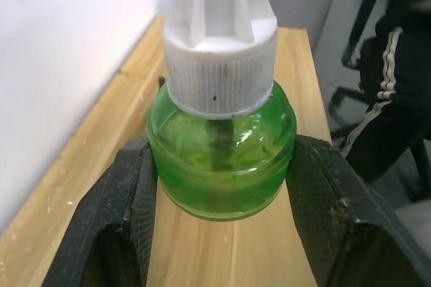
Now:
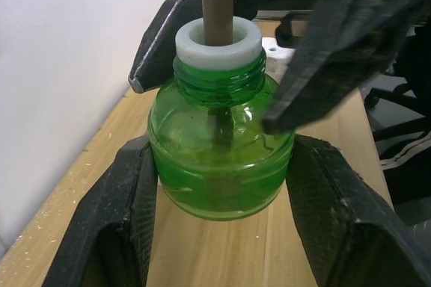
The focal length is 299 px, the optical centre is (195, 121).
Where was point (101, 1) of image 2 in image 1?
[74, 8]
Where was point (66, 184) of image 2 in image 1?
[41, 193]
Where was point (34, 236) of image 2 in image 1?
[9, 246]
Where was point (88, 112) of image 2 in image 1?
[62, 119]
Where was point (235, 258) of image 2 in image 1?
[205, 261]
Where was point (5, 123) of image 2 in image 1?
out of view
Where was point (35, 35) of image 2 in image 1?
[7, 47]
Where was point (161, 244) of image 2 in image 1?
hidden
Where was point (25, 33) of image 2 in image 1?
out of view
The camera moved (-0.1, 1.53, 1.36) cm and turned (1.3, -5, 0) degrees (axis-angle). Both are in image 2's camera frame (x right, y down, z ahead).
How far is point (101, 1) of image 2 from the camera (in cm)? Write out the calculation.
Same point in image 1: (74, 8)
Lens distortion: small
Without the rotation = (74, 8) rotated by (-1.3, 5, 0) degrees = (104, 19)
Parallax in y = 19 - 1 = 18 px
Pixels from centre = 19 - 121 = -102 px
Depth = (focal length · move down - pixels from centre · move ahead) / parallax = (299 · 1.53 - (-102) · 1.36) / 18 = (457.47 - (-138.72)) / 18 = 596.19 / 18 = 33.1 cm
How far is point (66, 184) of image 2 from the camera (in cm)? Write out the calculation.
Same point in image 1: (41, 193)
Lens distortion: small
Without the rotation = (41, 193) rotated by (-1.3, 5, 0) degrees = (72, 197)
Parallax in y = 197 - 184 = 13 px
Pixels from centre = 197 - 121 = 76 px
Depth = (focal length · move down - pixels from centre · move ahead) / parallax = (299 · 1.53 - 76 · 1.36) / 13 = (457.47 - 103.36) / 13 = 354.11 / 13 = 27.2 cm
